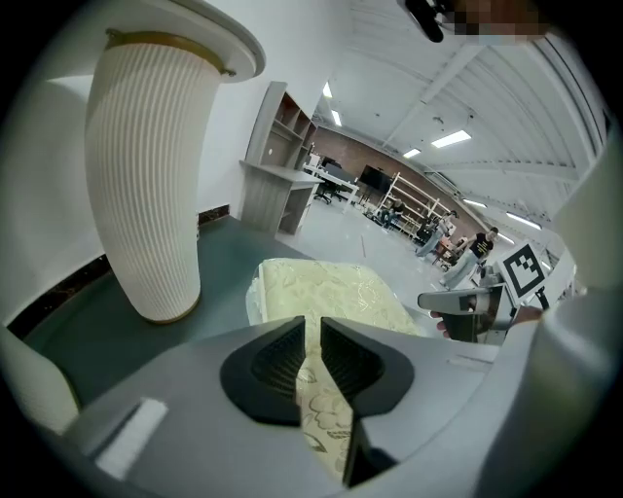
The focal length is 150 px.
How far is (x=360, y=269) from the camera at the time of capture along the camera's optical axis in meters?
0.29

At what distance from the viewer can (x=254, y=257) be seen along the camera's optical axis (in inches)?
32.44

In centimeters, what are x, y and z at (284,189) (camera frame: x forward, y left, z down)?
(97.4, 18.1, -39.7)

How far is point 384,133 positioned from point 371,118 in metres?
0.85

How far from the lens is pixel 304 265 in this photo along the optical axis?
0.23m

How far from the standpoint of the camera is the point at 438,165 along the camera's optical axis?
3.69m

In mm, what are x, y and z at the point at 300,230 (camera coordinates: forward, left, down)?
(1980, 144, -221)

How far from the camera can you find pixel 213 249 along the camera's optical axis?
739 mm

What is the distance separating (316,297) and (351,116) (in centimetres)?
559.9

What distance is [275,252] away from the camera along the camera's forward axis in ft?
3.05

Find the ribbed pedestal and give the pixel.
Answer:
[146,185]

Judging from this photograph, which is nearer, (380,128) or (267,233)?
(267,233)

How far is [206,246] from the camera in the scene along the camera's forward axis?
73.0 centimetres

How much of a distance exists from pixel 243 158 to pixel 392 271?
93.78 inches

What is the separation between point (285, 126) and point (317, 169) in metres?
2.71

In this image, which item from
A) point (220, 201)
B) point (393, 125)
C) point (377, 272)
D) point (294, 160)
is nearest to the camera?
point (220, 201)

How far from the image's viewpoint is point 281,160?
55.27 inches

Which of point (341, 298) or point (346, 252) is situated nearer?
point (341, 298)
